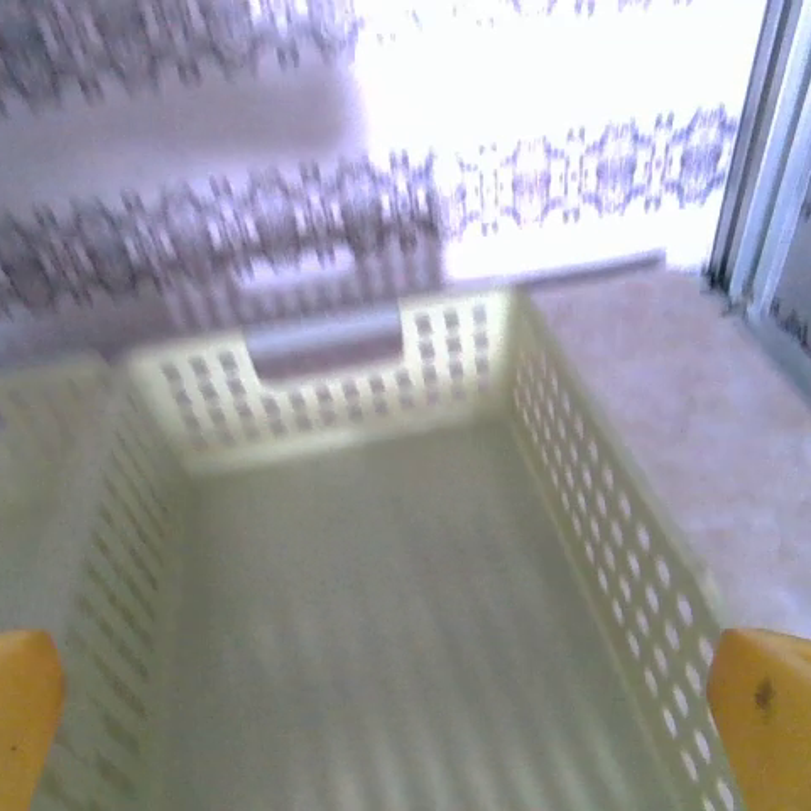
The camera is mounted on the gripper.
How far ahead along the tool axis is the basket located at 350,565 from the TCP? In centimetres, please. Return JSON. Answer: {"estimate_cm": 18.6}
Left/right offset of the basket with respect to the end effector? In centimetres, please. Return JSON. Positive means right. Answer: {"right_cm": -1.5}
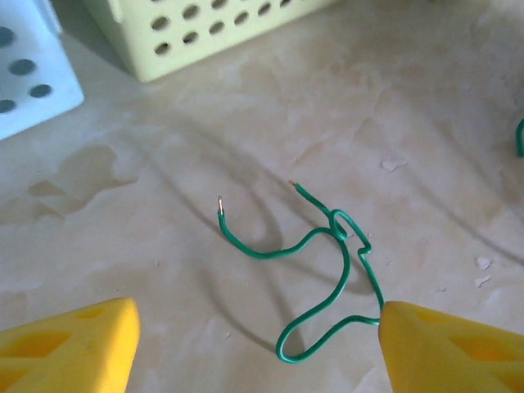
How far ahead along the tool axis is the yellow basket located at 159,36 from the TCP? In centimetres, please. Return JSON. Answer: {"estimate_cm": 8.6}
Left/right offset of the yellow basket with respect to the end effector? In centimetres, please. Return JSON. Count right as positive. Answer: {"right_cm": -4.4}
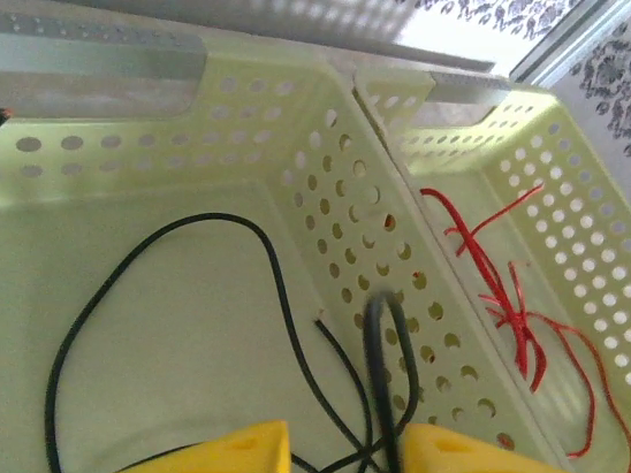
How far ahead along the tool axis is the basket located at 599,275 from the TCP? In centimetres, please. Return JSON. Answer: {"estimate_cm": 24.1}
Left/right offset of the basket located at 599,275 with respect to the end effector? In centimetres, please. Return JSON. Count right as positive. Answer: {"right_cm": 19.3}
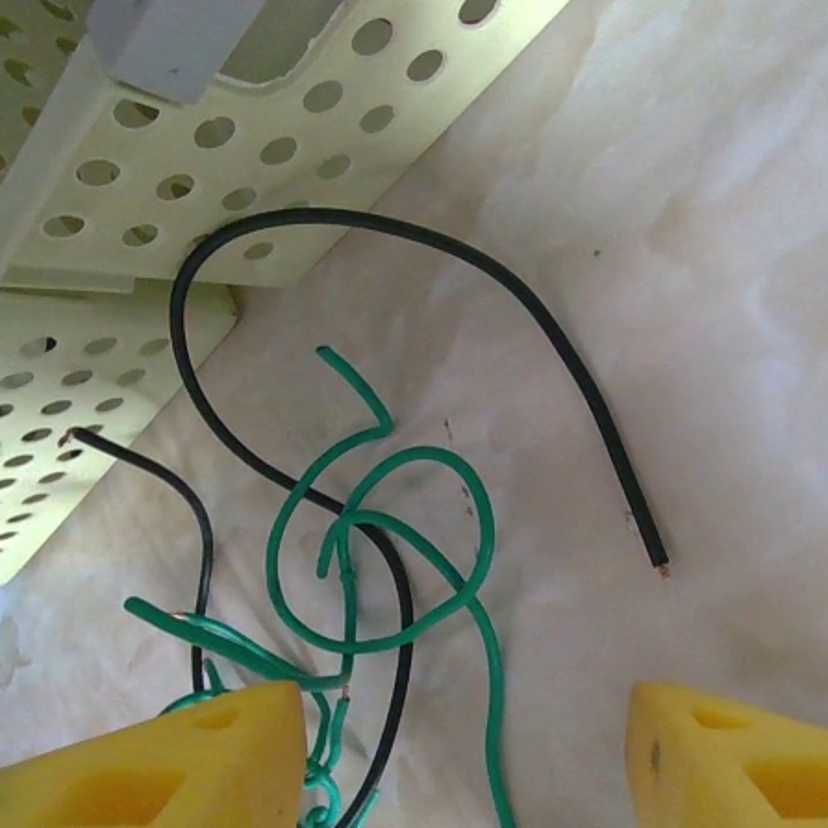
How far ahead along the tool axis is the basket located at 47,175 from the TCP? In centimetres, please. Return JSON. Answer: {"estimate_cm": 4.7}
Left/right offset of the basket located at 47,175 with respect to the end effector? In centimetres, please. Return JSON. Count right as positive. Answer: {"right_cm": -6.3}
